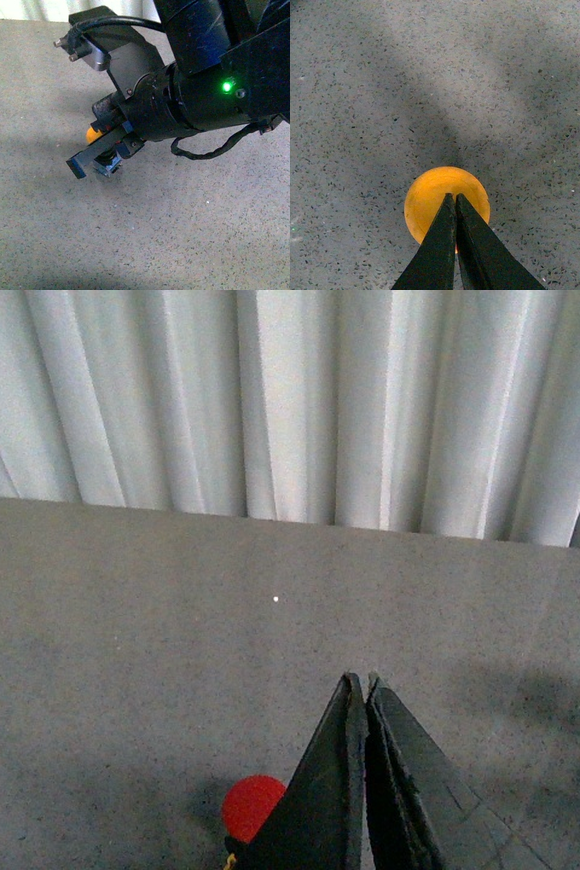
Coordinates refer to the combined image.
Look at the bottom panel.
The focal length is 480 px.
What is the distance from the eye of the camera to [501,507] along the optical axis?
690 millimetres

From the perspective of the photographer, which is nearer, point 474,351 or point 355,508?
point 474,351

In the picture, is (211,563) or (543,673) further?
(211,563)

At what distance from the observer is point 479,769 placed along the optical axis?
13.95 inches

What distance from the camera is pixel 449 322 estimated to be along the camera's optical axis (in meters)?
0.56

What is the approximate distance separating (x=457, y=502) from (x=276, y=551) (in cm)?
26.4

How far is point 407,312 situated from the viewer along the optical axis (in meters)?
0.56

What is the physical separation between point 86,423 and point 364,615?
1.590 ft

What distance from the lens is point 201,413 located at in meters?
0.68

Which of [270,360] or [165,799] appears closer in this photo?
[165,799]

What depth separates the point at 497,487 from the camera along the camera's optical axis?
66.9 centimetres

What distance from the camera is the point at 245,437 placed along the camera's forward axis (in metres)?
0.67

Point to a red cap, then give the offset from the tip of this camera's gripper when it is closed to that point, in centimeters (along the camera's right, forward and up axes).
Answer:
[251,807], offset (-3.5, 15.4, -9.8)

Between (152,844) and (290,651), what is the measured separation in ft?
0.70

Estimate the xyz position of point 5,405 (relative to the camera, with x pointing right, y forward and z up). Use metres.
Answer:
(-0.406, 0.710, 0.249)

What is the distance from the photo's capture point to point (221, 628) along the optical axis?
1.689 ft

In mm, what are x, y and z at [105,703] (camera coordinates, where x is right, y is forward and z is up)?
(-159, 423, -107)

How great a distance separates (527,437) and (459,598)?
25.4cm
